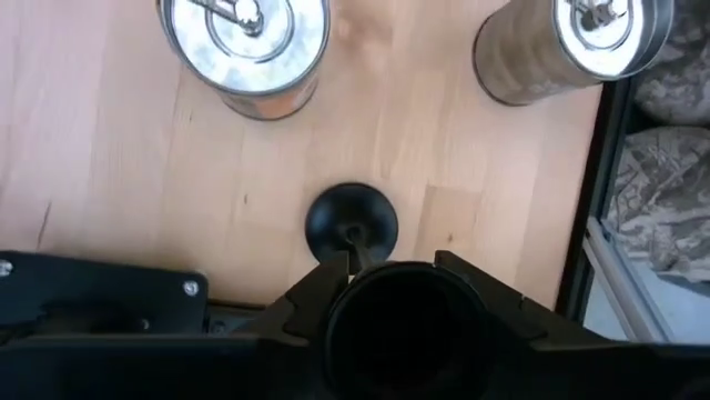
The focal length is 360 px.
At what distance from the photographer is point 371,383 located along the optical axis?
8.0cm

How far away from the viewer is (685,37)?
537 mm

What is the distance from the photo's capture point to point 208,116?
24.8 cm

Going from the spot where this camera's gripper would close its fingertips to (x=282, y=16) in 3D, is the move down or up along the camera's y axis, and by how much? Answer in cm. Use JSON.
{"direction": "up", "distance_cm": 10.8}

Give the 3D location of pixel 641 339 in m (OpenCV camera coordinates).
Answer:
(0.204, 0.097, 0.256)

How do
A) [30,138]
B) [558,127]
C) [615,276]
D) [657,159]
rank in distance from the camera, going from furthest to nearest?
[657,159]
[558,127]
[615,276]
[30,138]

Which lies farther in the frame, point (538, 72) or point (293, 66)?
point (538, 72)

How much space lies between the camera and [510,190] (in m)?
0.30

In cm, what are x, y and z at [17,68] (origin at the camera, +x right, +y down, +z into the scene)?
(-21.3, -8.5, 22.2)

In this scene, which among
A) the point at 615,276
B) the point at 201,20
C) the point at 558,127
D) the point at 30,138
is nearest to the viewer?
the point at 201,20

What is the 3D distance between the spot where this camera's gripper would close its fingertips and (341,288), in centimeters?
3.3

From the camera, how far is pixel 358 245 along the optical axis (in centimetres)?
26.2

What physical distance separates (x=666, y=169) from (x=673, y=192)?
4.0cm

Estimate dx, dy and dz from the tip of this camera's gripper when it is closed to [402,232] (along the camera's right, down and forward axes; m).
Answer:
(0.025, 0.004, 0.177)

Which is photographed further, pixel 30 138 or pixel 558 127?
pixel 558 127

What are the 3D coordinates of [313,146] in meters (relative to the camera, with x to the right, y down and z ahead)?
(-0.033, -0.043, 0.265)

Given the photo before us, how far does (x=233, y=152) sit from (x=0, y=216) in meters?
0.15

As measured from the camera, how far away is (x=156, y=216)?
0.813 ft

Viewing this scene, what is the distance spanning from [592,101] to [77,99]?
39.7 centimetres

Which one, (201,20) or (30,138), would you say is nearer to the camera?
(201,20)

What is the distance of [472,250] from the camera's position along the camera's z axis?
11.88 inches

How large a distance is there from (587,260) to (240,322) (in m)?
0.29

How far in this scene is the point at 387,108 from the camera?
0.27 metres

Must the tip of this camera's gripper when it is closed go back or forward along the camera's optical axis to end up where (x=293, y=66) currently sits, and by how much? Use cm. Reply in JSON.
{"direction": "forward", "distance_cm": 6.4}

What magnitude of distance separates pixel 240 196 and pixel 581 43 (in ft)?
0.77

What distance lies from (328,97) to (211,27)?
0.11m

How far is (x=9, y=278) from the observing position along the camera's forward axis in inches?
8.68
